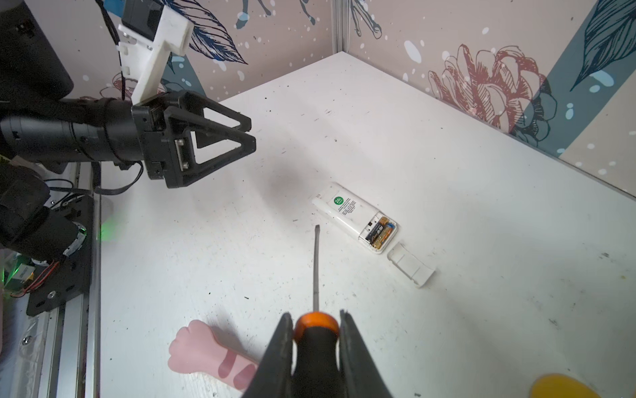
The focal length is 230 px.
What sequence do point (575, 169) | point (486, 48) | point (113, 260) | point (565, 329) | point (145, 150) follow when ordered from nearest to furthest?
point (145, 150), point (565, 329), point (113, 260), point (575, 169), point (486, 48)

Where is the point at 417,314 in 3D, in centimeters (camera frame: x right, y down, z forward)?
(11.8, 12.7, 27.0)

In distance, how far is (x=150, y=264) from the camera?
1.116ft

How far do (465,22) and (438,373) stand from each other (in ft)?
1.84

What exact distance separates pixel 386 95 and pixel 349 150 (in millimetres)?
202

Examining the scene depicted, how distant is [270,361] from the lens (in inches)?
2.46

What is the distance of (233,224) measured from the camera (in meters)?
0.37

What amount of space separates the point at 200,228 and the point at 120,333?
152 mm

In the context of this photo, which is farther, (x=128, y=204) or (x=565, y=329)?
(x=128, y=204)

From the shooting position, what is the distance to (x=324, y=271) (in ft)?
1.02

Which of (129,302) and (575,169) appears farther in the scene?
(575,169)

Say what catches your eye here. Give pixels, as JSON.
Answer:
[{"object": "screwdriver", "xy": [315, 269]}]

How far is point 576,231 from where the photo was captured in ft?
1.01

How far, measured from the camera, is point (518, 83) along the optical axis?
0.42 metres

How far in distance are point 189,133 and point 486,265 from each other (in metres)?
0.37

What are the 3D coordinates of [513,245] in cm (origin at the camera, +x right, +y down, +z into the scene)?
(26.3, 5.9, 30.6)

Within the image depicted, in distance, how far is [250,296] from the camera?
30.0 centimetres

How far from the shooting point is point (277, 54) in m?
0.67
